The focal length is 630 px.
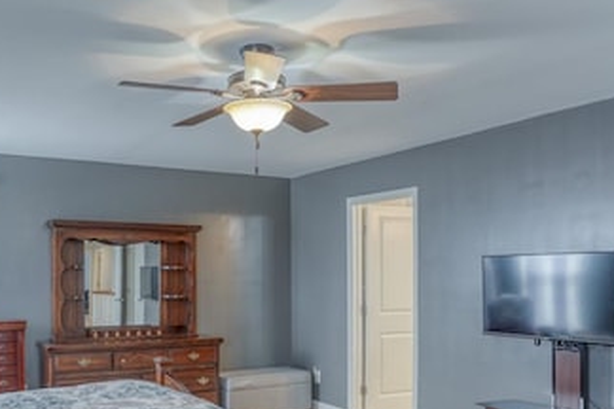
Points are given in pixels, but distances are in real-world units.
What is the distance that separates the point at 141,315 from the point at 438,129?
2.93 m

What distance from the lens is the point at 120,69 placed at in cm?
315

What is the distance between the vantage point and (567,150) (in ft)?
14.3

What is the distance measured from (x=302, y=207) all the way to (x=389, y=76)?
10.6ft

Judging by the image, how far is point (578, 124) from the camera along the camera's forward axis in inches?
169

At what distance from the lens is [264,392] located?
5818mm

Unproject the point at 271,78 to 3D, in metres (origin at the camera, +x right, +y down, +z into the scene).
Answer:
(-0.17, -0.55, 2.90)

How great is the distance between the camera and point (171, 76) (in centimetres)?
329

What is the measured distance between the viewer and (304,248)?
652 cm

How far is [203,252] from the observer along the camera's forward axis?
19.9ft

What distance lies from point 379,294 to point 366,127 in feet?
6.60

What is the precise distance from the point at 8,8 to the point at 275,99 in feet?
3.81

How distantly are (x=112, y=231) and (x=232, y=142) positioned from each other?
1.35 metres

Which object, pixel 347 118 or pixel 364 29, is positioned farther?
pixel 347 118

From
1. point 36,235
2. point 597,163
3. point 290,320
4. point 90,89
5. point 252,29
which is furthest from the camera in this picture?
point 290,320

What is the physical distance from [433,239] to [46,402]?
10.9 feet

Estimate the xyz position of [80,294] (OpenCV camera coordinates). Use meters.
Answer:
(-1.96, 0.77, 5.20)

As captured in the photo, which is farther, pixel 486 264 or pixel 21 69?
pixel 486 264

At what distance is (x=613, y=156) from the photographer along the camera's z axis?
4110mm

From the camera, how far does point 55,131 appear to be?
4376mm

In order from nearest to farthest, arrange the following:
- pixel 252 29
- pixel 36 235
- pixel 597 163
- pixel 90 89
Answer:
1. pixel 252 29
2. pixel 90 89
3. pixel 597 163
4. pixel 36 235

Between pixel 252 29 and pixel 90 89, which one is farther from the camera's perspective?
pixel 90 89

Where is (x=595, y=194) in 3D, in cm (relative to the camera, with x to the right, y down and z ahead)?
(173, -4, 417)
